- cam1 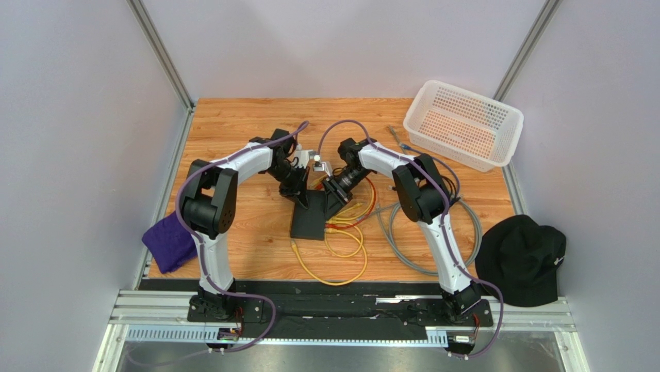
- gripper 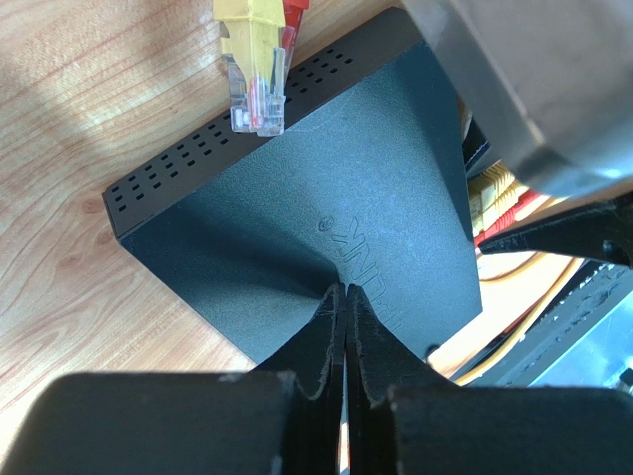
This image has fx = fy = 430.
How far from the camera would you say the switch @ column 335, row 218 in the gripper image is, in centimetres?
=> Approximately 13.2 centimeters.
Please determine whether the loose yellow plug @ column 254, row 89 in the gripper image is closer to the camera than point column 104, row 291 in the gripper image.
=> Yes
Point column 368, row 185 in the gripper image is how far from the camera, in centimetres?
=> About 13.1 centimeters.
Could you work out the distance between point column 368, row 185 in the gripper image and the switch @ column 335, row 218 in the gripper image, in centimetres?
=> Straight line: 1.4 centimeters.
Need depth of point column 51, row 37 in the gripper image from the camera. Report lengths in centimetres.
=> The camera is 9.6 centimeters from point column 51, row 37 in the gripper image.
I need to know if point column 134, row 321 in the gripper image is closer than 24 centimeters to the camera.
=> Yes
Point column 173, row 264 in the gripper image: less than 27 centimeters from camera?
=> Yes
